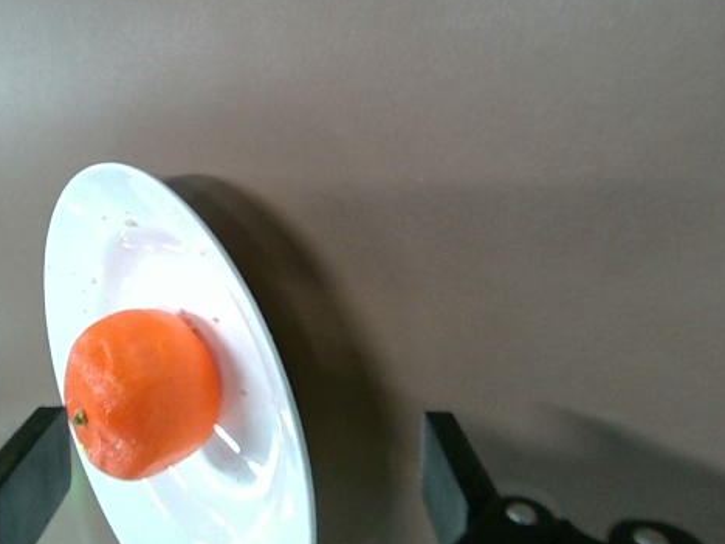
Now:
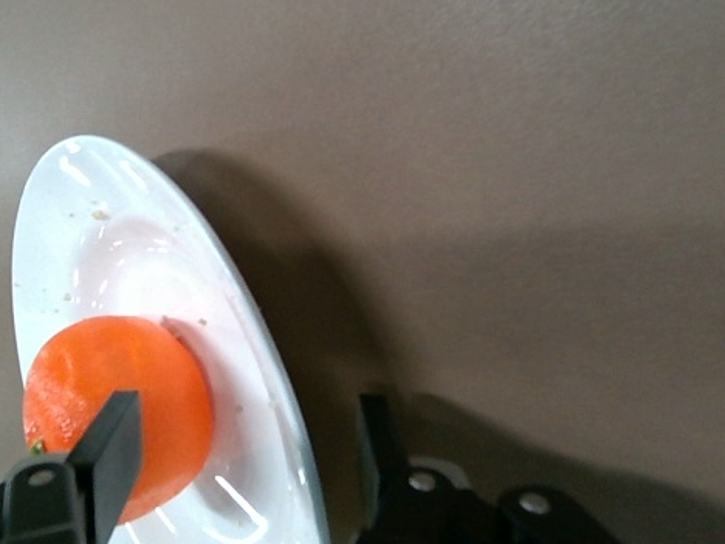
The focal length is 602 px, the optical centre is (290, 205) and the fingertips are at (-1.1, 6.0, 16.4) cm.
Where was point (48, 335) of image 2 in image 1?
[87, 323]
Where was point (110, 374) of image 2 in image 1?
[142, 364]
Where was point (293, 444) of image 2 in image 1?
[296, 434]
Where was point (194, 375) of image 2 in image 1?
[206, 362]
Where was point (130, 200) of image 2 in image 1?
[154, 215]
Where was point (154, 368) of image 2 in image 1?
[176, 359]
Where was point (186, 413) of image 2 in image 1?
[199, 394]
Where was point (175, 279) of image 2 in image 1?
[194, 282]
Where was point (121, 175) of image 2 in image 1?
[147, 196]
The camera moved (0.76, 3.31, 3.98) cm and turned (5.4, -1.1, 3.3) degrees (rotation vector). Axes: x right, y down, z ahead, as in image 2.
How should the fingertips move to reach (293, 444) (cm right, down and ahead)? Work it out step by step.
Match in image 1: (296, 434)
Lens distortion: small
With the camera's turn undone = (296, 434) rotated by (-5.4, 1.1, -3.3) degrees = (323, 501)
Parallax in y = 501 - 444 = 57 px
Pixels from centre = 501 - 205 = 296 px
Depth = (focal length × move down - pixels from centre × move ahead) / parallax = (602 × 3.31 - 296 × 3.98) / 57 = (1992.62 - 1178.08) / 57 = 814.54 / 57 = 14.3 cm
Right of the camera = (x - centre x) × depth / focal length = (293 - 290) × 14.3 / 602 = 0.1 cm
Down from the camera = (y - centre y) × depth / focal length = (444 - 205) × 14.3 / 602 = 5.7 cm
From the fingertips = (right, down, depth) - fingertips = (0.1, 5.7, 14.3) - (-1.1, 6.0, 16.4) = (1.2, -0.3, -2.1) cm
Between the fingers? yes
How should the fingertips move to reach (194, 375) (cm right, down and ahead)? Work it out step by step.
Match in image 1: (206, 362)
Lens distortion: small
With the camera's turn undone = (206, 362) rotated by (-5.4, 1.1, -3.3) degrees = (226, 428)
Parallax in y = 428 - 375 = 53 px
Pixels from centre = 428 - 205 = 223 px
Depth = (focal length × move down - pixels from centre × move ahead) / parallax = (602 × 3.31 - 223 × 3.98) / 53 = (1992.62 - 887.54) / 53 = 1105.08 / 53 = 20.9 cm
Right of the camera = (x - centre x) × depth / focal length = (194 - 290) × 20.9 / 602 = -3.3 cm
Down from the camera = (y - centre y) × depth / focal length = (375 - 205) × 20.9 / 602 = 5.9 cm
From the fingertips = (right, down, depth) - fingertips = (-3.3, 5.9, 20.9) - (-1.1, 6.0, 16.4) = (-2.2, -0.1, 4.5) cm
Between the fingers? no
